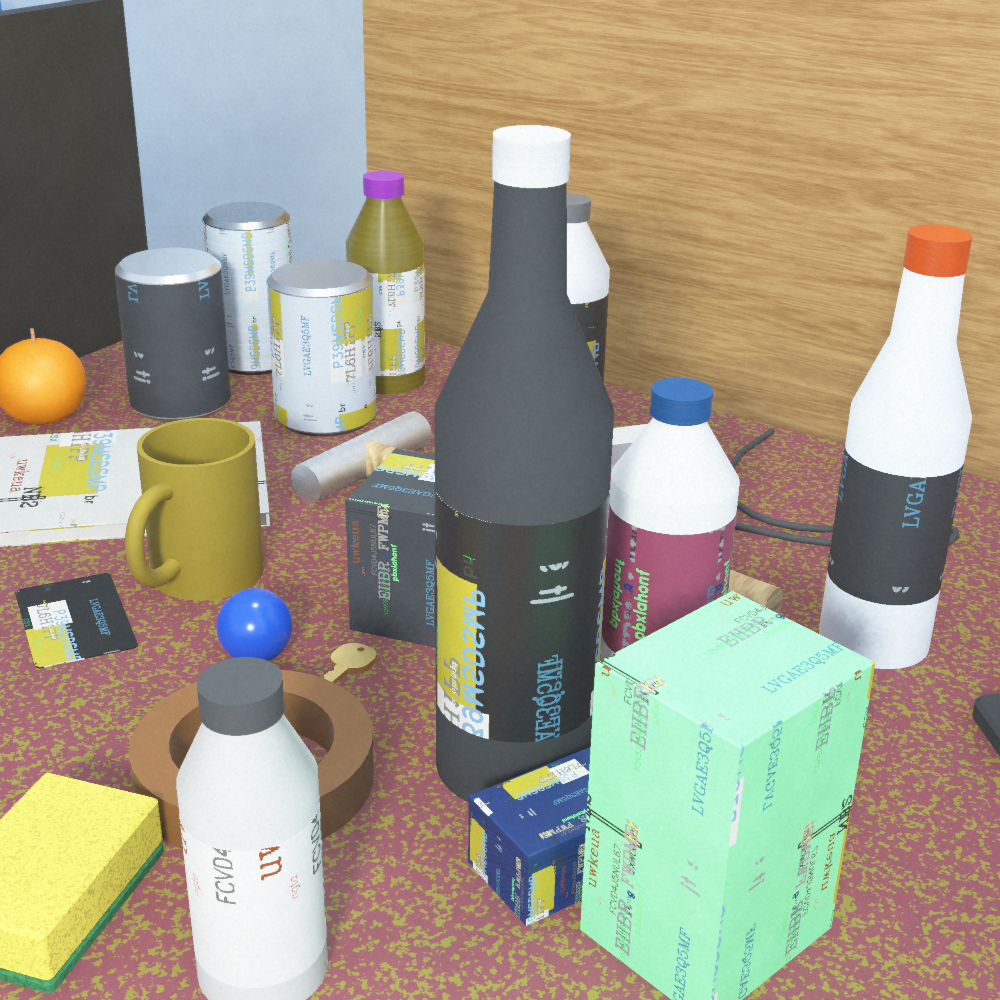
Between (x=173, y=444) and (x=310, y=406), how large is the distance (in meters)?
0.18

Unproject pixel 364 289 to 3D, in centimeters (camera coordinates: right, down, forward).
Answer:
(-9.3, -14.5, 97.5)

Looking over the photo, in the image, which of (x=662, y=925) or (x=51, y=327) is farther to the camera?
(x=51, y=327)

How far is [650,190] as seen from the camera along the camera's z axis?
1.25 meters

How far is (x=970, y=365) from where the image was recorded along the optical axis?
3.795 feet

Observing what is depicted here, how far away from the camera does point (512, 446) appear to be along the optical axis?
0.56 m

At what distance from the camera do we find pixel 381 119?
4.521 ft

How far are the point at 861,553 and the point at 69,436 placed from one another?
0.55m

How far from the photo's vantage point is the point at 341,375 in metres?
0.99

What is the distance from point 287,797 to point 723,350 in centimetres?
85.3

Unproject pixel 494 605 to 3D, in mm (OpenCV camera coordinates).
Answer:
(-2, 45, 600)

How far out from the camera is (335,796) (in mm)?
627

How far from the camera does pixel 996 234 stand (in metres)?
1.10

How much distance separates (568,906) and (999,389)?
0.72 m

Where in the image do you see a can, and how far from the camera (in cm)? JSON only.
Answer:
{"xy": [322, 346], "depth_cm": 97.4}

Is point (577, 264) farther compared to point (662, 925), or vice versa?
point (577, 264)

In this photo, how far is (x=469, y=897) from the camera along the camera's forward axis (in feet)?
1.97
